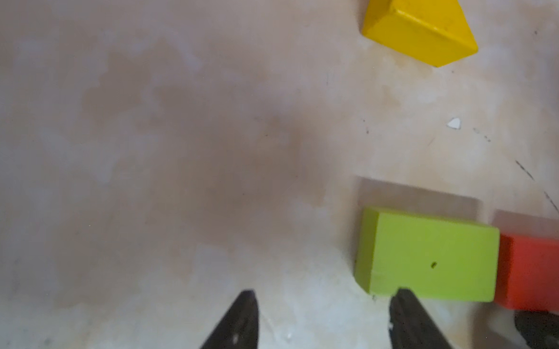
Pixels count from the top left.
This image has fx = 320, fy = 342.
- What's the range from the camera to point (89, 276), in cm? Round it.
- Looks like 12 centimetres.
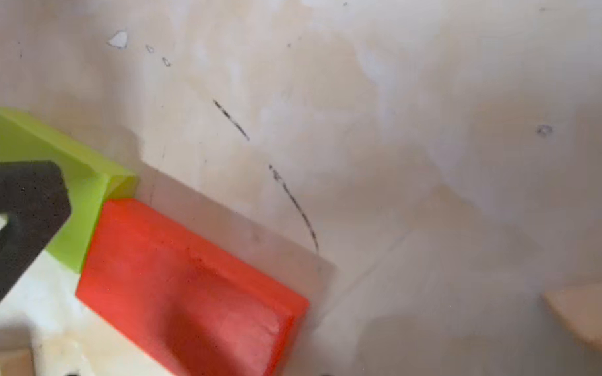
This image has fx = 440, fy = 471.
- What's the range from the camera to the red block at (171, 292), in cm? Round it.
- Looks like 11 centimetres.
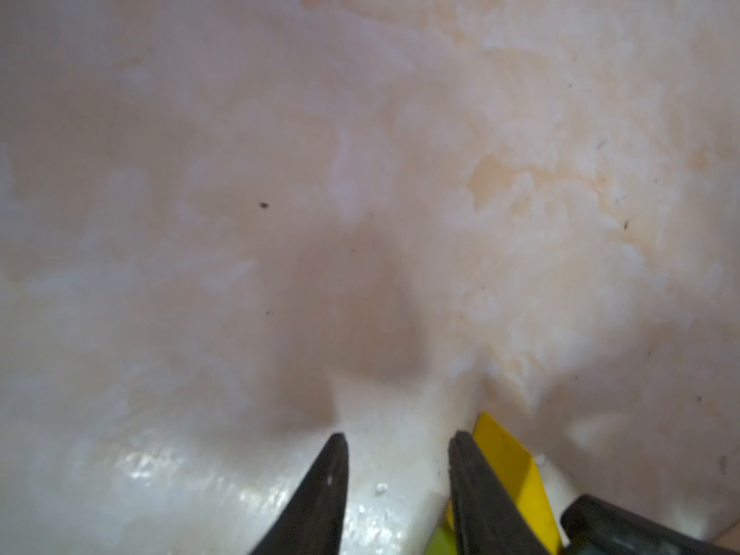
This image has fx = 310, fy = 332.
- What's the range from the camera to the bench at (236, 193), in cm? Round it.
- Looks like 10 centimetres.
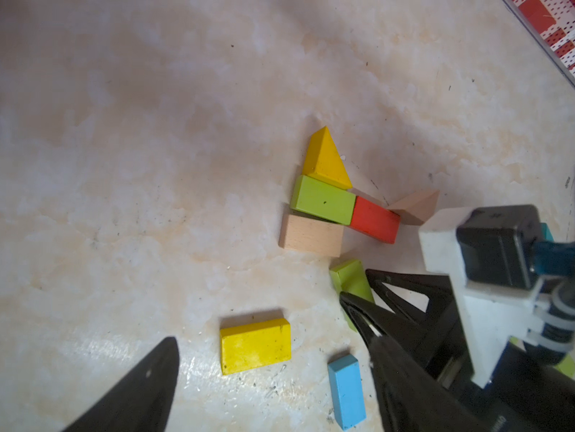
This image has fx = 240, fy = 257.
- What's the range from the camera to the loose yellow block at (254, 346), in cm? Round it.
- Looks like 20 centimetres.
